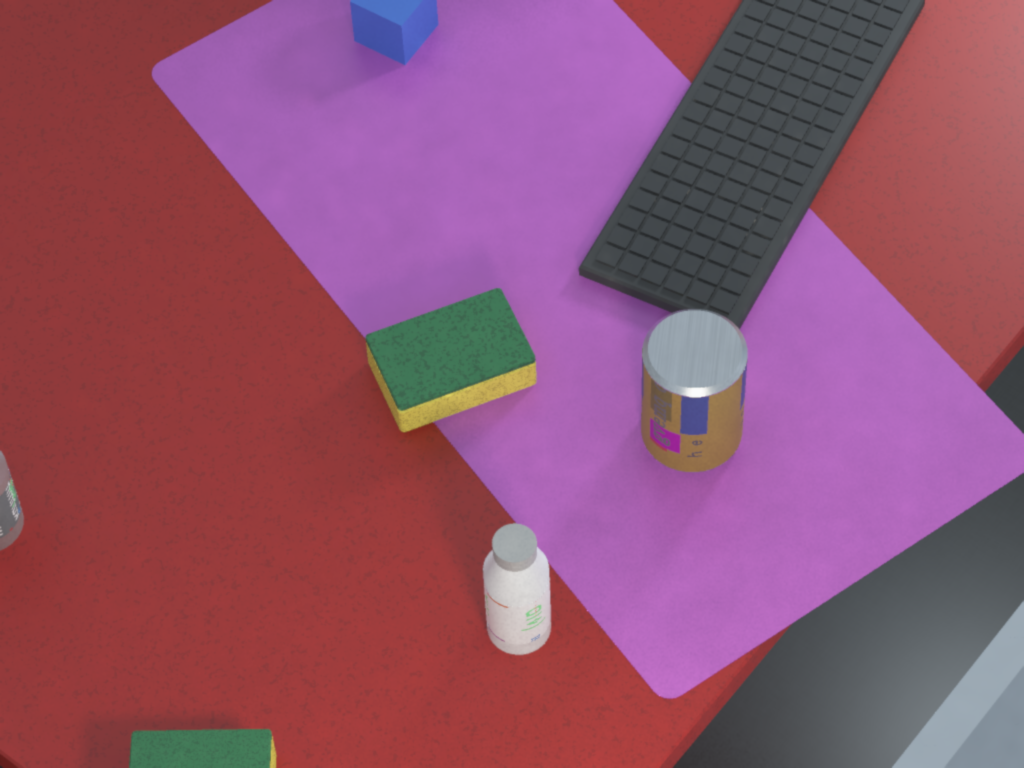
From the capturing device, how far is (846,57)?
93.13 inches

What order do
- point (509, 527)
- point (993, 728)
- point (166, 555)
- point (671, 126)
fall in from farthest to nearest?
point (671, 126), point (166, 555), point (509, 527), point (993, 728)

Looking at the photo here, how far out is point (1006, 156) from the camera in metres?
2.33

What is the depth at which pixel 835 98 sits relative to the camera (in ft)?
7.69

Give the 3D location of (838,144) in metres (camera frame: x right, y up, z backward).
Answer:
(0.252, 0.185, -2.323)

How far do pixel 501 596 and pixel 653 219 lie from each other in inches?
15.02

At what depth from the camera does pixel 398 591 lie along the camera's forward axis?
213.5 cm

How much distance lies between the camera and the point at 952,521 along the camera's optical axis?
3.07 m

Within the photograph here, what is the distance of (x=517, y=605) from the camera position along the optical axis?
204.6 cm

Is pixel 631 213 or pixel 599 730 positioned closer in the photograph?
pixel 599 730

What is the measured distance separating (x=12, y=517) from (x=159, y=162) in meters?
0.35

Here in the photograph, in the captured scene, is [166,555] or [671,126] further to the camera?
[671,126]

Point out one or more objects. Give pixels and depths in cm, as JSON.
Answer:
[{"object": "bottle", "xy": [517, 591], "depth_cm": 203.4}, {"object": "cube", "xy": [393, 25], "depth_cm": 236.0}]

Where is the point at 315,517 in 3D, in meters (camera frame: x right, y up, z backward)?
(-0.142, -0.096, -2.171)

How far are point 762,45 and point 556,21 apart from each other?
16.9cm

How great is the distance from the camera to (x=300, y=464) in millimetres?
2195

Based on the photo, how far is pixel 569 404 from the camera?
7.272 ft

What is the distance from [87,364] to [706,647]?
516 mm
